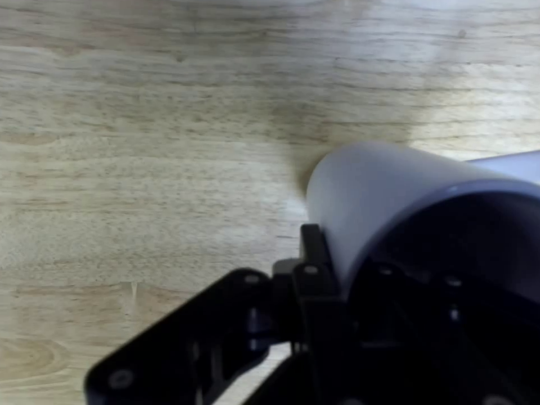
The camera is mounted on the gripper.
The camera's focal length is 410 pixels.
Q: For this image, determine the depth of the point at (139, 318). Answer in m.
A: Looks like 0.295 meters.
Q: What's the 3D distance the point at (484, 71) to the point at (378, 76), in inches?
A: Close to 2.4 inches.
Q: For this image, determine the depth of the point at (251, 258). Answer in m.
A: Somewhere near 0.282 meters.
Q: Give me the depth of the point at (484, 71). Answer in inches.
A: Approximately 9.8 inches.
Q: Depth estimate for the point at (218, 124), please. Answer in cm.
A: Approximately 25.3 centimeters.
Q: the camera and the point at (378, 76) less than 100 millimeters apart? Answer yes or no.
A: no
